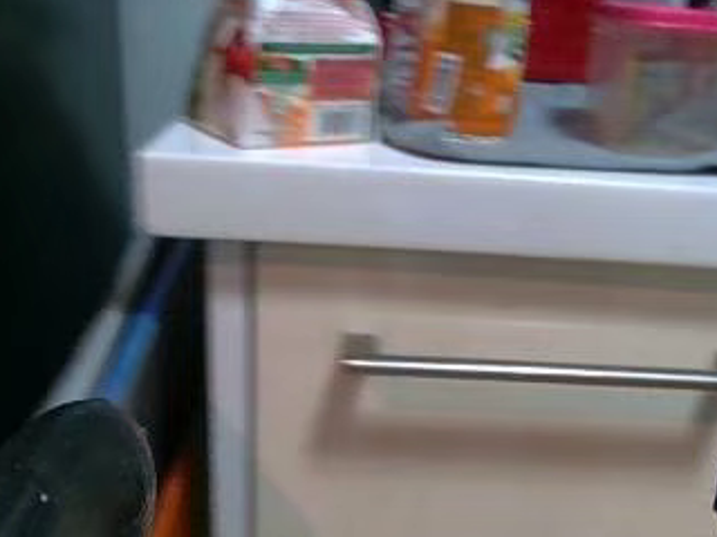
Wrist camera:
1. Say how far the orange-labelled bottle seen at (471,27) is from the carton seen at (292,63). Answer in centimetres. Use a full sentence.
Measured point to point, the orange-labelled bottle seen at (471,27) and the carton seen at (292,63) are 8.3 cm apart.
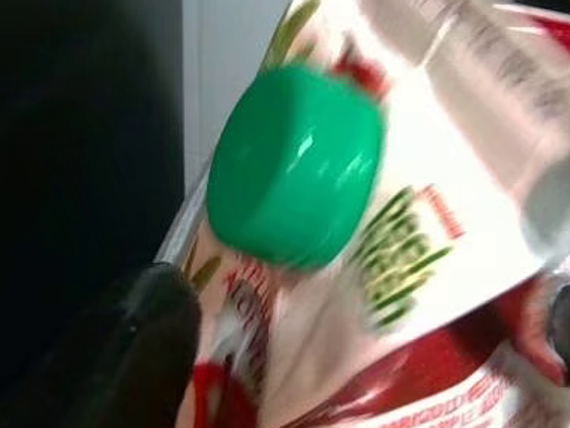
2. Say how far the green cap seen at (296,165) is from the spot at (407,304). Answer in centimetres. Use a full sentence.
Measured point to point, the green cap seen at (296,165) and the spot at (407,304) are 2.5 cm apart.
